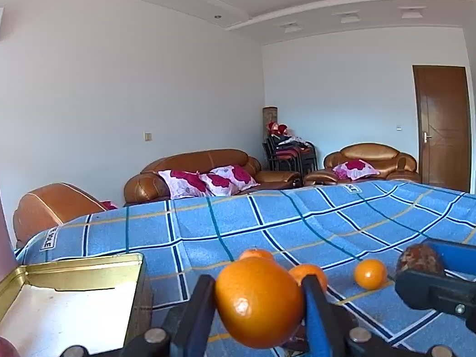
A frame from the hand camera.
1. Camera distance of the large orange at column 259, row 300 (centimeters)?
~9.8 cm.
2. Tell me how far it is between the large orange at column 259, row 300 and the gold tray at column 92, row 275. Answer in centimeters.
~29.1 cm.
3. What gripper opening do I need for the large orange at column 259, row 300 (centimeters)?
~3.3 cm.
